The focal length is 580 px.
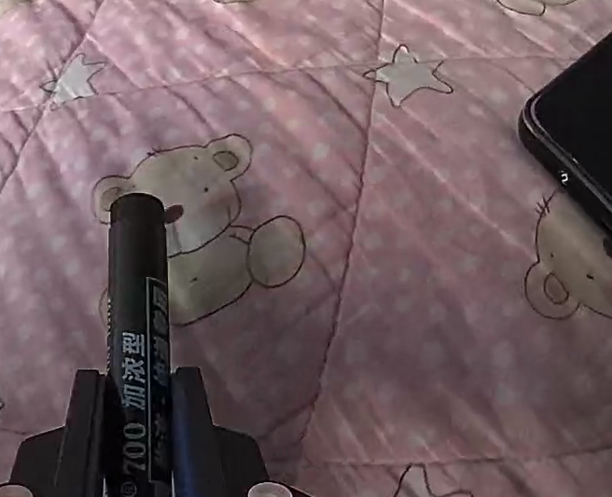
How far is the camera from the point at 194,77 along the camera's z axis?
0.19m

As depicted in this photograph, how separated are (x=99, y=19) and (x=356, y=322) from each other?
0.17 metres

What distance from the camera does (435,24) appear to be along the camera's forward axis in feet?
0.61

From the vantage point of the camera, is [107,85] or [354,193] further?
[107,85]

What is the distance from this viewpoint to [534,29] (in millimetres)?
179

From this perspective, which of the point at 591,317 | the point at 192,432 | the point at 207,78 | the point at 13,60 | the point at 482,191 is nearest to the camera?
the point at 192,432

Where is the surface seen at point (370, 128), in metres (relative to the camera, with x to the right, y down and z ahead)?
(0.020, -0.035, 0.169)

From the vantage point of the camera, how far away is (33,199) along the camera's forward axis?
0.572 ft

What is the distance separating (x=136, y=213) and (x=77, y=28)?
0.13 m

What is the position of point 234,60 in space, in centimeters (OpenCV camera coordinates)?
(-2.2, -6.5, 19.0)

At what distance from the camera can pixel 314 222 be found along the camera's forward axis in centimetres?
15.7

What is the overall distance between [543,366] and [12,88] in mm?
212

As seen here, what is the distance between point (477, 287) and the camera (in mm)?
142

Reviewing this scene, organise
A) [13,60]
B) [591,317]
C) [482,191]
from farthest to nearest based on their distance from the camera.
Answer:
[13,60]
[482,191]
[591,317]

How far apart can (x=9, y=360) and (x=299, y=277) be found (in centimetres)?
8.6

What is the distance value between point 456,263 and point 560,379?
40 mm

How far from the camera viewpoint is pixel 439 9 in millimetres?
189

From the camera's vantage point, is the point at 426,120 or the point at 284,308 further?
the point at 426,120

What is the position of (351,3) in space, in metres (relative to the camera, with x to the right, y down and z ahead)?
(0.021, -0.087, 0.196)

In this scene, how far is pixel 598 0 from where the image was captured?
0.597ft

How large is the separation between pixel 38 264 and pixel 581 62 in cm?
18.3

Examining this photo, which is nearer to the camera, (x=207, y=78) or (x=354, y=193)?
(x=354, y=193)

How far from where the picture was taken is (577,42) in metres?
0.17
